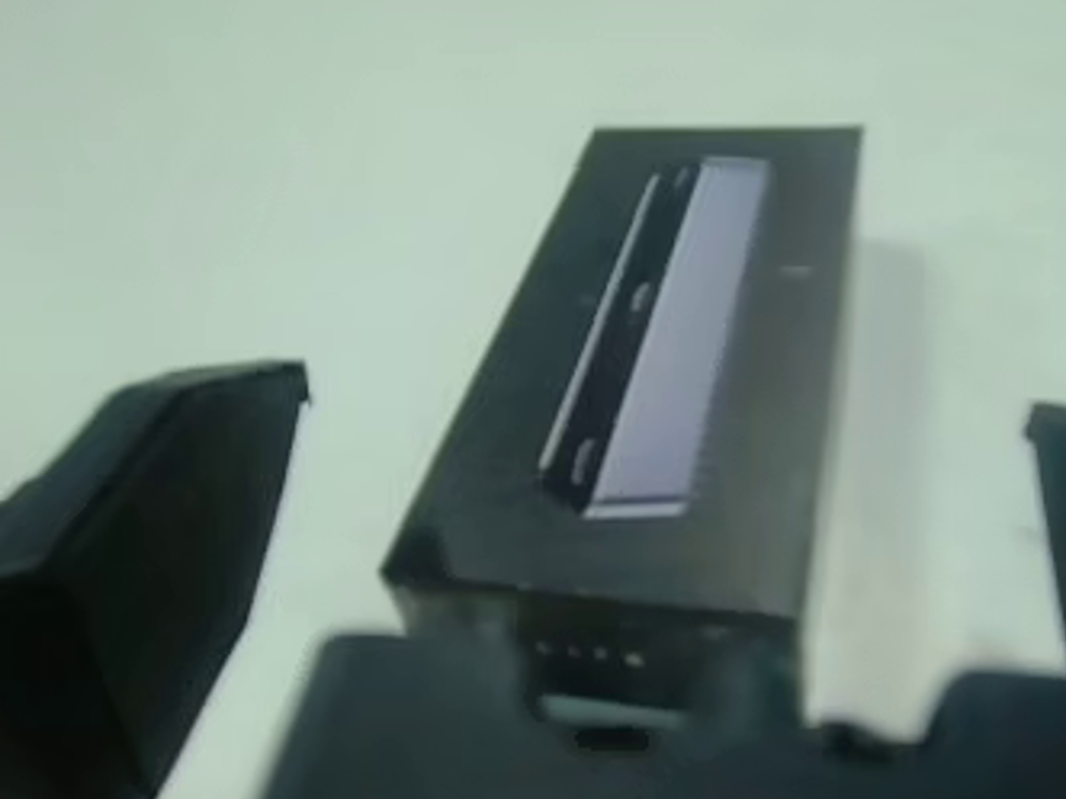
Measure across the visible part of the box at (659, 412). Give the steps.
Real size ≈ 5.4 cm
Endpoints: (470, 387), (826, 435)
Size in pixels = √((826 - 470)² + (435 - 387)²) = 359 px
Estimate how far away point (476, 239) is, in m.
0.218
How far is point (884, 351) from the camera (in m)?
0.178
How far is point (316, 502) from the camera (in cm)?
16.8
